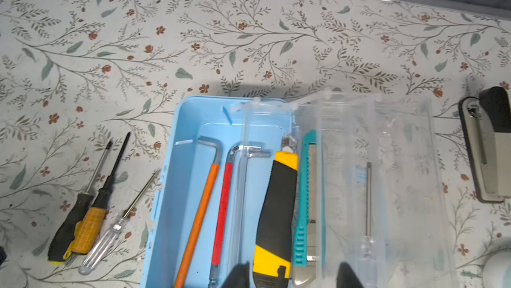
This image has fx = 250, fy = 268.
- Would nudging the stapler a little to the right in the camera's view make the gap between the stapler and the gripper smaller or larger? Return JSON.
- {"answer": "larger"}
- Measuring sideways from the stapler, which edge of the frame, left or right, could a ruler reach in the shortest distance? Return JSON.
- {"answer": "right"}
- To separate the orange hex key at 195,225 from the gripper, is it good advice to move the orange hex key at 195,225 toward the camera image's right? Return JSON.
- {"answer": "no"}
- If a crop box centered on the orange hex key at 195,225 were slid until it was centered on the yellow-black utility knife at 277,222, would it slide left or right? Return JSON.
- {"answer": "right"}
